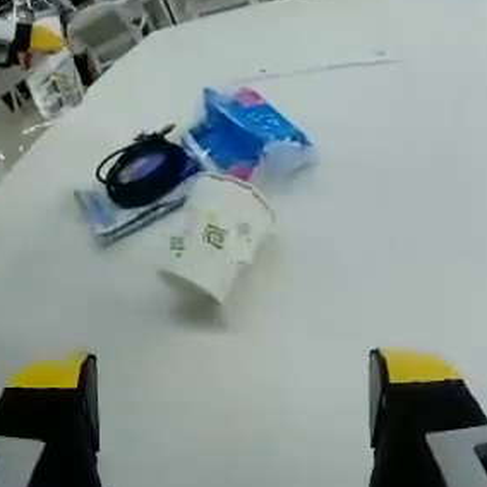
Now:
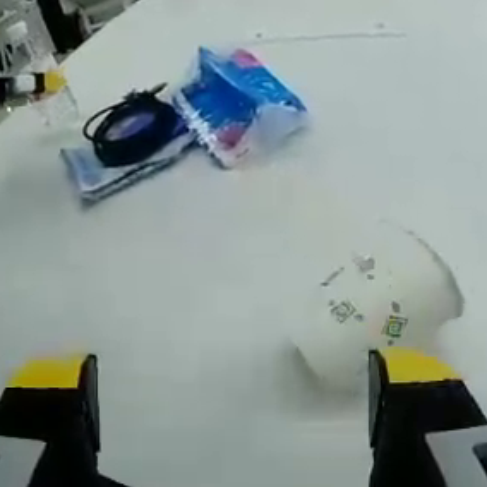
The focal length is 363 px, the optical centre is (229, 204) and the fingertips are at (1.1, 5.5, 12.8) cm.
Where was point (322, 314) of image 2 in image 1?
[329, 342]
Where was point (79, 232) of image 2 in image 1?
[96, 271]
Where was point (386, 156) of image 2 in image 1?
[391, 184]
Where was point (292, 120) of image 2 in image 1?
[298, 156]
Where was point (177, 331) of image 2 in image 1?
[190, 363]
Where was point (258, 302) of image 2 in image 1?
[270, 333]
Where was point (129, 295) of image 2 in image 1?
[145, 331]
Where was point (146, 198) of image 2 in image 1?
[160, 237]
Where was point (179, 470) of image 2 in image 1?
out of view
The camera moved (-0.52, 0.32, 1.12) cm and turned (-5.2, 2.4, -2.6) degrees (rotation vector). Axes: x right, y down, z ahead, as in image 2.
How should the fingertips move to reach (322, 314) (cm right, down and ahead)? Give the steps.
In image 1: (329, 342)
Lens distortion: too large to triangulate
Estimated depth ~ 17.3 cm
Right of the camera ~ 4.7 cm
Down from the camera ~ 5.6 cm
From the fingertips = (right, down, depth) - fingertips = (4.7, 5.6, 17.3) - (1.1, 5.5, 12.8) = (3.6, 0.1, 4.5) cm
Between the fingers? no
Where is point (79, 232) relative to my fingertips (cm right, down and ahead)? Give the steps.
In image 1: (96, 271)
Lens distortion: small
Corrected for the turn = (96, 271) rotated by (5.2, -2.4, 2.6) degrees = (78, 232)
Parallax in x = 78 - 79 = -1 px, too small to triangulate
Estimated depth ~ 32.8 cm
Right of the camera ~ -14.5 cm
Down from the camera ~ 2.7 cm
From the fingertips = (right, down, depth) - fingertips = (-14.5, 2.7, 32.8) - (1.1, 5.5, 12.8) = (-15.6, -2.8, 20.0) cm
Between the fingers? no
